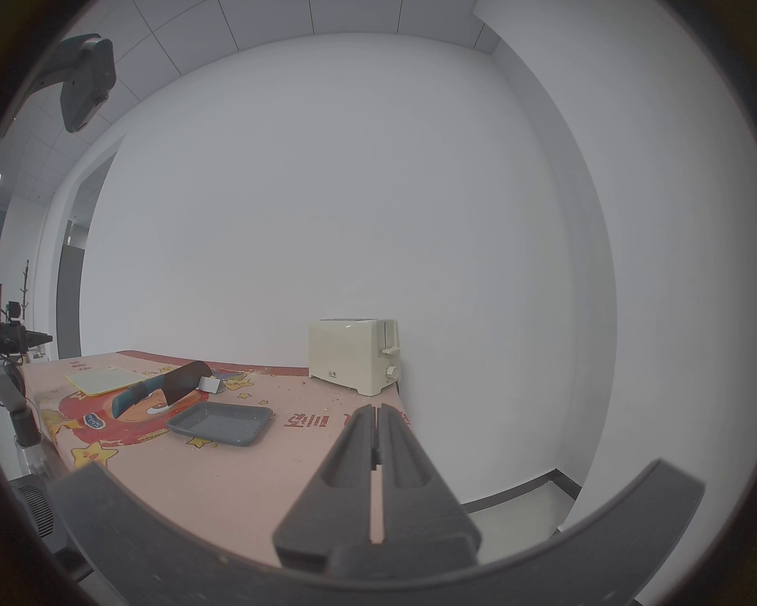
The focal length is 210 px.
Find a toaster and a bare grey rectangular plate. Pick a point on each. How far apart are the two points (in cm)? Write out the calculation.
Toaster: at (356, 354), depth ≈ 42.9 cm
Bare grey rectangular plate: at (227, 423), depth ≈ 24.6 cm
Difference across the image ≈ 20.4 cm
Depth difference = 42.9 - 24.6 = 18.3 cm
Distance = √(difference across the image² + depth difference²) = √(20.4² + 18.3²) = 27.4 cm
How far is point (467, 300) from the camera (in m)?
0.68
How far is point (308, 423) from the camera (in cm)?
29.2
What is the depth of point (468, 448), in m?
0.66
